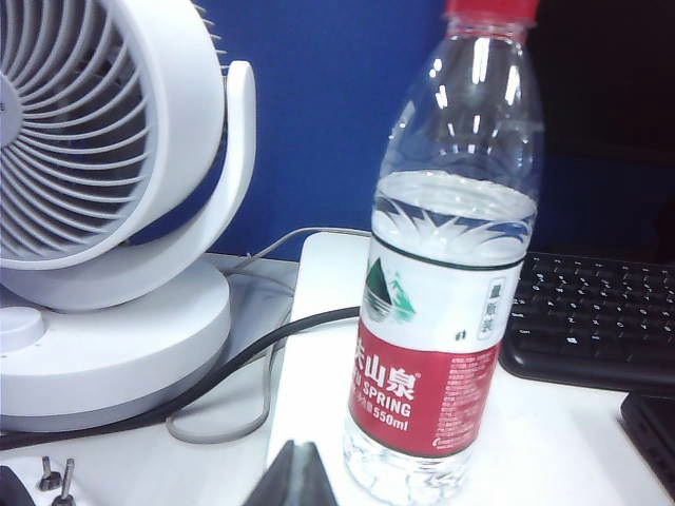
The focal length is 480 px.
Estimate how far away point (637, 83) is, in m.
0.357
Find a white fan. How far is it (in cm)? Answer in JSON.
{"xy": [113, 100], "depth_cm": 24.7}
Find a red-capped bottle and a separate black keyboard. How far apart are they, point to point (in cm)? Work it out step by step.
Red-capped bottle: at (458, 185), depth ≈ 16.6 cm
Separate black keyboard: at (592, 322), depth ≈ 35.2 cm
Gap in the image plane ≈ 15.9 cm
Depth gap = 35.2 − 16.6 = 18.6 cm
Total distance = √(gap in the image plane² + depth gap²) = √(15.9² + 18.6²) = 24.5 cm
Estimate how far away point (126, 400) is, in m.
0.292
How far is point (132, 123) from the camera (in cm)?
25.1
